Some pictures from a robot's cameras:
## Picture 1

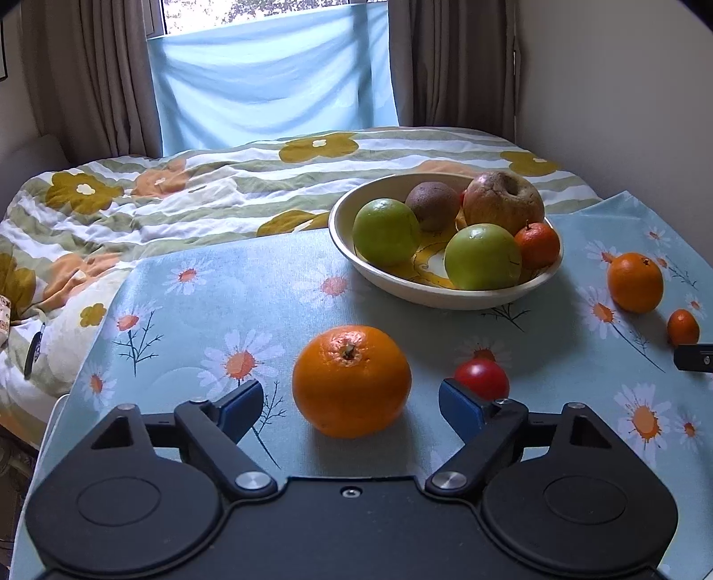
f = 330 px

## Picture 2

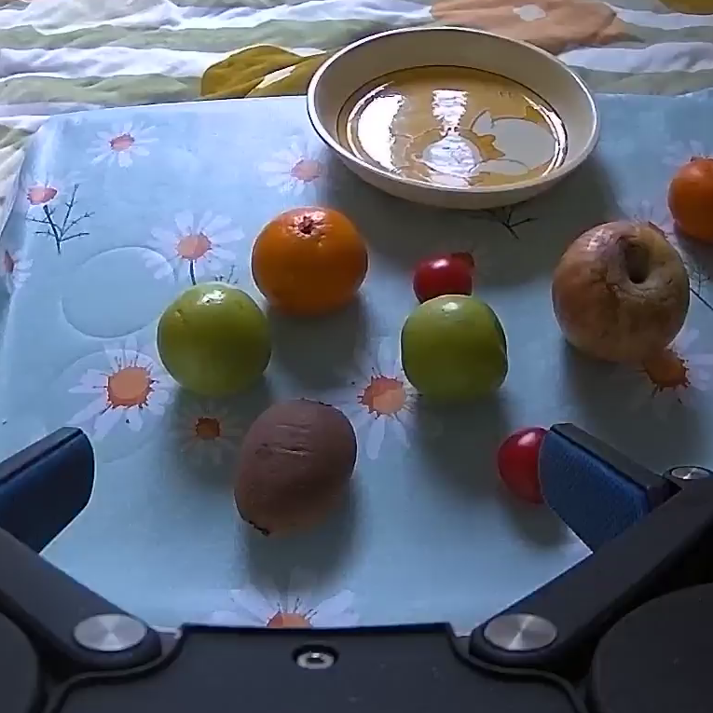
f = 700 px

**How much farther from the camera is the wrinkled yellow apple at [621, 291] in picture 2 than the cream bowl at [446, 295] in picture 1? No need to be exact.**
111 mm

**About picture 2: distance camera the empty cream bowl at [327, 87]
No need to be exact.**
487 mm

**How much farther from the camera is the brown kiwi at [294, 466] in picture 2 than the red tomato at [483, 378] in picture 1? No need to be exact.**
120 mm

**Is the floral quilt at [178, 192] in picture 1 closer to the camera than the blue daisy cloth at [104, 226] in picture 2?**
no

